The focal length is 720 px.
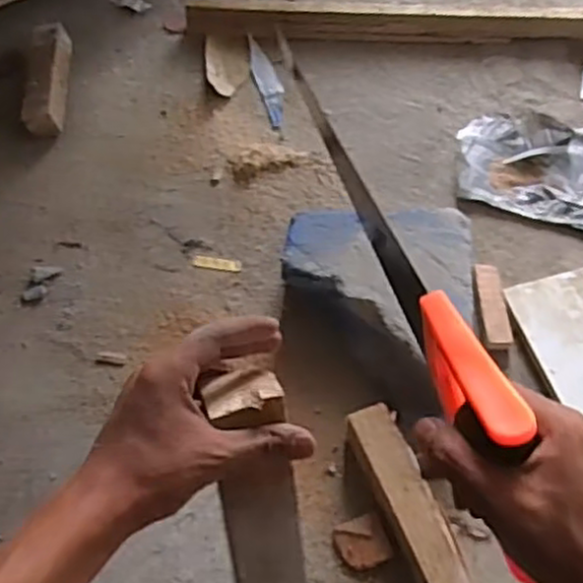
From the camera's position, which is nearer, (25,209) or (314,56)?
(25,209)

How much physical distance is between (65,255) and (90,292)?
0.217 ft

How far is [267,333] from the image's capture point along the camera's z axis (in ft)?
1.458

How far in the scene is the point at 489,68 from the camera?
1016 millimetres

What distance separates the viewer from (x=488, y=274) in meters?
0.825

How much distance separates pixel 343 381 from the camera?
0.770m

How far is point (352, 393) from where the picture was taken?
762mm

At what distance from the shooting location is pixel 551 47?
1036 millimetres

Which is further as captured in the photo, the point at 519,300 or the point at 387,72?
the point at 387,72

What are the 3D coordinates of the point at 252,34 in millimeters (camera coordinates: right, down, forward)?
(-58, -383, 1058)

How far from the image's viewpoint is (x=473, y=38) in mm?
1033

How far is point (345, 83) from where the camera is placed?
100.8 centimetres

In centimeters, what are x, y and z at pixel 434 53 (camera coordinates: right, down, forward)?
(20.8, -34.6, 103.1)

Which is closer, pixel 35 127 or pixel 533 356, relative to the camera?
pixel 533 356

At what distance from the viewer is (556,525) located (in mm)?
338

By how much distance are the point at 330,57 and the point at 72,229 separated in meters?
0.442

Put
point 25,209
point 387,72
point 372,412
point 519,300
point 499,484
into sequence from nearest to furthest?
point 499,484 < point 372,412 < point 519,300 < point 25,209 < point 387,72

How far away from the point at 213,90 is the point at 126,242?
28.0 centimetres

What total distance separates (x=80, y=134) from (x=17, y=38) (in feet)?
0.815

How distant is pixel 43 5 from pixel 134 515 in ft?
3.253

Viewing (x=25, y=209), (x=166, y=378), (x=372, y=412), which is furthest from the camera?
(x=25, y=209)

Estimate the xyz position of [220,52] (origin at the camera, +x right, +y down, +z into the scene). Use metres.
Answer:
(-0.105, -0.353, 1.047)

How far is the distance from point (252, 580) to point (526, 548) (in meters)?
0.194
